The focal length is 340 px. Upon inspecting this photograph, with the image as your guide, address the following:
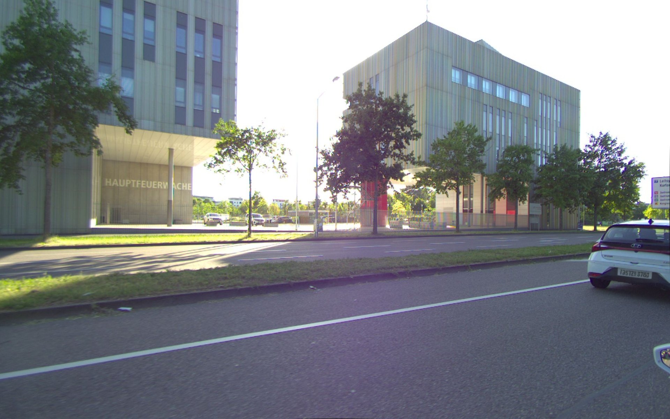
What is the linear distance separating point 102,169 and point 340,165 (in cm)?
2938

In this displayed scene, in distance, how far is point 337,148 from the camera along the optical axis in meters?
25.5

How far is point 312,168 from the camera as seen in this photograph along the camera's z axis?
25.5 meters

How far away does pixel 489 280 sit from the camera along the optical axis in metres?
7.45

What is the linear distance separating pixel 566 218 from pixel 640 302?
206ft

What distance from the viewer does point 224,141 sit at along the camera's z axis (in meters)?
21.5

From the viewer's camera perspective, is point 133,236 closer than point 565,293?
No

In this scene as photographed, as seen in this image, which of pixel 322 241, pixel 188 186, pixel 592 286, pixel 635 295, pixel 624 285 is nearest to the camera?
pixel 624 285

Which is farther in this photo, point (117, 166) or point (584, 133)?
point (584, 133)

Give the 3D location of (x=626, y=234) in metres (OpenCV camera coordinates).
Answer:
(5.38, 0.39, 6.40)

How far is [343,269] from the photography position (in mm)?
7399

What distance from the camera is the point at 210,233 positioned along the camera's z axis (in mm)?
22753

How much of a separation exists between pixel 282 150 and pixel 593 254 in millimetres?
18374

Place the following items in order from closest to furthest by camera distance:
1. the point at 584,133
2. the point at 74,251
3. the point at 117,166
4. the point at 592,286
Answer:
the point at 592,286
the point at 74,251
the point at 117,166
the point at 584,133

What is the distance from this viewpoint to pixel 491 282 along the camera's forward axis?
7283 mm

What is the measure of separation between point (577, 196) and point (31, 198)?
57.7m

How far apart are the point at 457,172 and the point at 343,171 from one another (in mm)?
11673

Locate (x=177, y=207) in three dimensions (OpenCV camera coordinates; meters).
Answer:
(-19.67, -0.55, 42.32)

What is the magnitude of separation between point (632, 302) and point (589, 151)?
52392 mm

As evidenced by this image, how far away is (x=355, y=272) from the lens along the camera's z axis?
23.8 ft

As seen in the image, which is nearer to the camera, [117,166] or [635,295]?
[635,295]

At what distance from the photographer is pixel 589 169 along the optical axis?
153ft

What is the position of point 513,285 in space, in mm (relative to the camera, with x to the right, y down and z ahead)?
(3577, 1435, 6967)
